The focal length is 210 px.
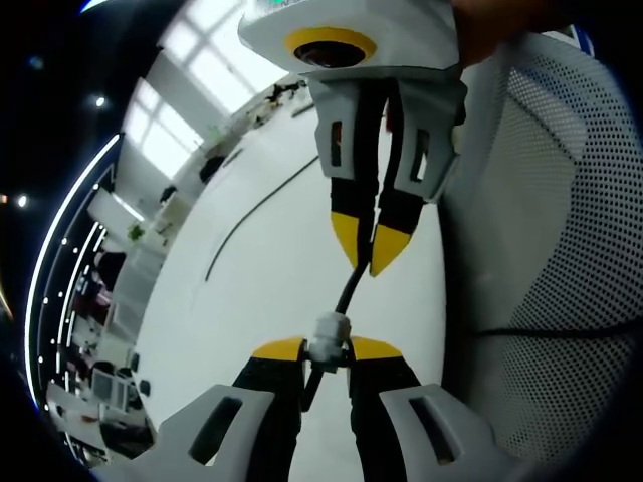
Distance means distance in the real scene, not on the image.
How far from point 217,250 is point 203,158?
4.675ft

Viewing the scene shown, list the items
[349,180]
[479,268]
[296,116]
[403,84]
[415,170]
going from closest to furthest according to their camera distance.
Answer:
[403,84]
[415,170]
[349,180]
[479,268]
[296,116]

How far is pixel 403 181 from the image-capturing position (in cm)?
9.7

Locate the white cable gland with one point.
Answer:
(329,336)

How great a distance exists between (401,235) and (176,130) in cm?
368.5

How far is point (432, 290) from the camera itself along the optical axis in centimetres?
20.9

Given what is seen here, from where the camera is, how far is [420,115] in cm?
7.6

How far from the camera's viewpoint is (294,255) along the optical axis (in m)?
0.357

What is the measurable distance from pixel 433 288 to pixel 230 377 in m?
0.337

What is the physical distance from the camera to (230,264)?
461mm

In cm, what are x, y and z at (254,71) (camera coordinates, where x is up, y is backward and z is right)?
(195.0, -174.6, -80.1)

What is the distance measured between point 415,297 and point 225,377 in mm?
330

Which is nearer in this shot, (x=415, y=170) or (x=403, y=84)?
(x=403, y=84)

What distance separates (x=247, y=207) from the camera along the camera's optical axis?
57.7 cm

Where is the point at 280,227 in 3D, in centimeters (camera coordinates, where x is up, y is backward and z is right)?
(3.1, -42.7, -9.0)

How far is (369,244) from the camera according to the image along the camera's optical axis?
144mm

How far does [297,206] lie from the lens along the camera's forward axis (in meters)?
0.435

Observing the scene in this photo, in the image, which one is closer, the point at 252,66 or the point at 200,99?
the point at 252,66
